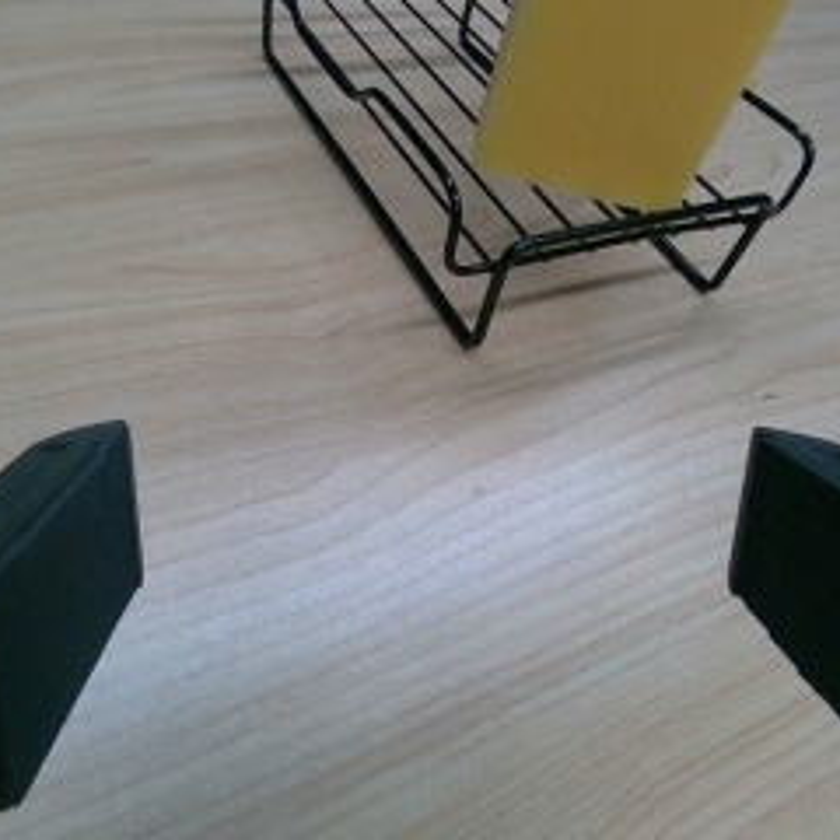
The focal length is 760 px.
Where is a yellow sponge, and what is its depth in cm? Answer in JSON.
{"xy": [621, 71], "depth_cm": 21.8}
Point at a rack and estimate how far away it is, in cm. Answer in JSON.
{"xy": [400, 50], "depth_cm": 36.8}
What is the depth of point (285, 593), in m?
0.19
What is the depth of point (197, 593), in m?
0.18
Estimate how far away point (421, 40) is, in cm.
37.9
